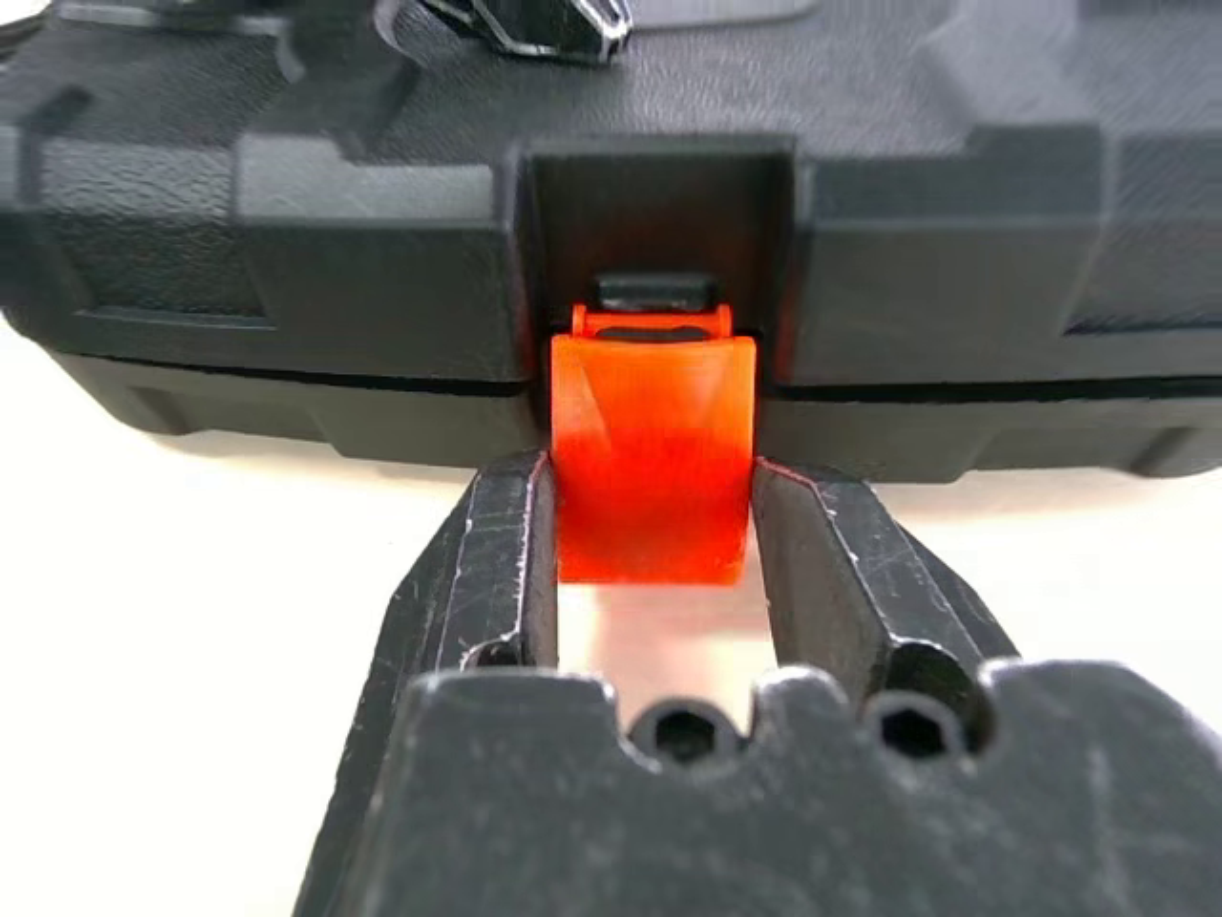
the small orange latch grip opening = 0.028 m
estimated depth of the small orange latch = 0.102 m
